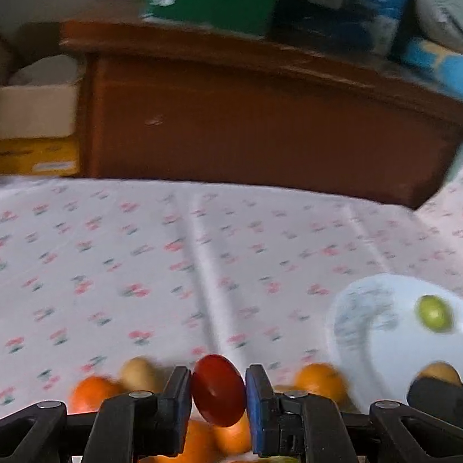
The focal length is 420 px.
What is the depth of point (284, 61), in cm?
36.1
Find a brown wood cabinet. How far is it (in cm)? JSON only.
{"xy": [255, 111], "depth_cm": 40.8}
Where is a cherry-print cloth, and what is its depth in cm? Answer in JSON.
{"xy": [80, 269], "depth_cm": 32.2}
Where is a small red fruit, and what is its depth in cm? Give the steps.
Pixel: (219, 391)
Edge pixels: (213, 354), (223, 428)
Size in pixels = √((223 − 213)² + (428 − 354)²) = 75 px
Real size ≈ 2.6 cm
Distance from the camera = focal length × real size ÷ size in pixels = 420 × 2.6 ÷ 75 = 14.6 cm
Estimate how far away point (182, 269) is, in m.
0.346
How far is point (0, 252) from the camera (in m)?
0.315
